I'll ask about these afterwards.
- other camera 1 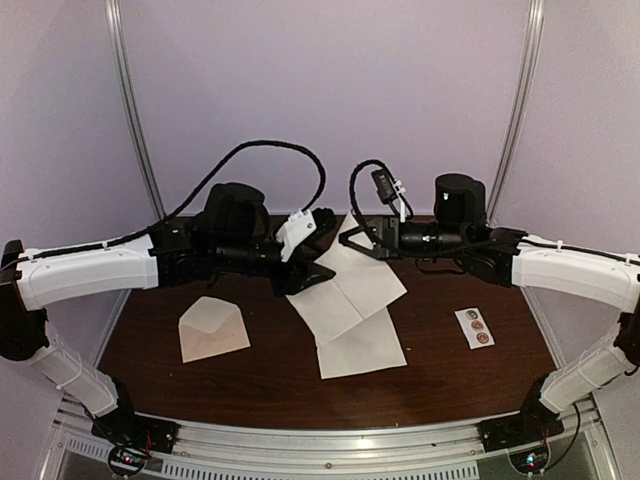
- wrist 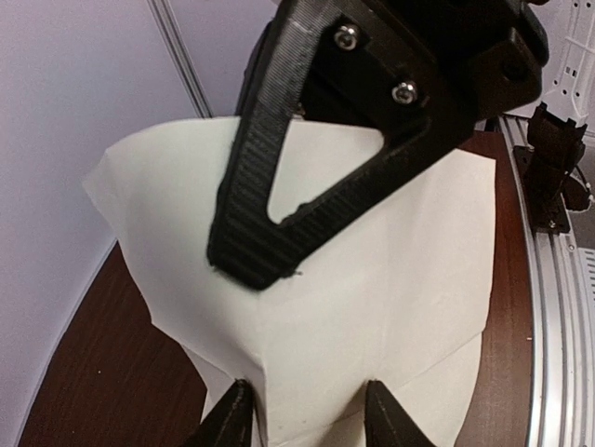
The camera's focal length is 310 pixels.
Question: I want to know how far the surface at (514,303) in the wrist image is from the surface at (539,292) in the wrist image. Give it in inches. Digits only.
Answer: 1.7

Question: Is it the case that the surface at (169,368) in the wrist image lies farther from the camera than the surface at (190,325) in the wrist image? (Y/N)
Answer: Y

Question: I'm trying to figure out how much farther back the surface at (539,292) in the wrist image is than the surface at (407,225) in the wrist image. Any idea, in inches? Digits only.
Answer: 8.8

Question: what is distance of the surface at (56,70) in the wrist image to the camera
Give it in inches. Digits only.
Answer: 15.0

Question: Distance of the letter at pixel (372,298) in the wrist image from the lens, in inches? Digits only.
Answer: 3.6

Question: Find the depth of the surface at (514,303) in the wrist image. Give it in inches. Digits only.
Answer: 12.8

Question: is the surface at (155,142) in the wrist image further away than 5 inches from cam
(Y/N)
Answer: N

